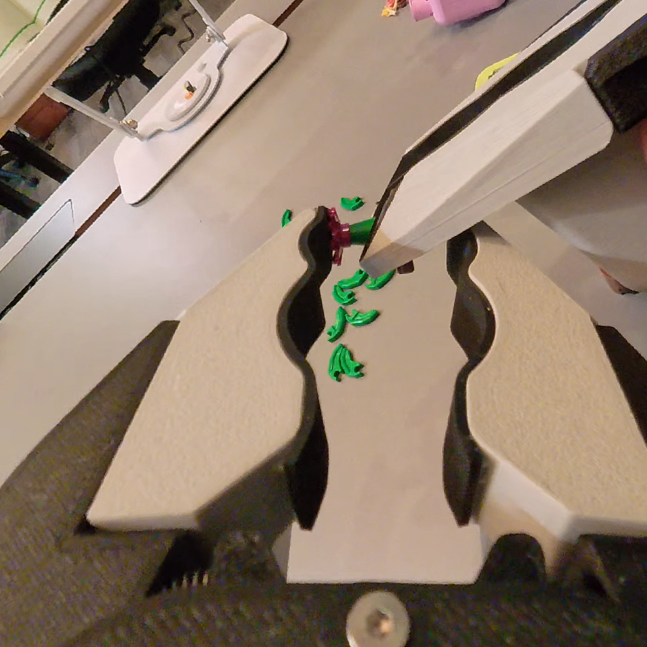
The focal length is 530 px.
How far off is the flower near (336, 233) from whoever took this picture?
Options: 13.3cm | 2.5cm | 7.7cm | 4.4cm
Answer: 13.3cm
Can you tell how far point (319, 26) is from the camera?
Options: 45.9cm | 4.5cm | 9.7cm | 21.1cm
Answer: 45.9cm
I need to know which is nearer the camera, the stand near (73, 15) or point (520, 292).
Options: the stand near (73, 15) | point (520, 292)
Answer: point (520, 292)
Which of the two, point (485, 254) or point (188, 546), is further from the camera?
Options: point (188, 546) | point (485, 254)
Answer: point (485, 254)
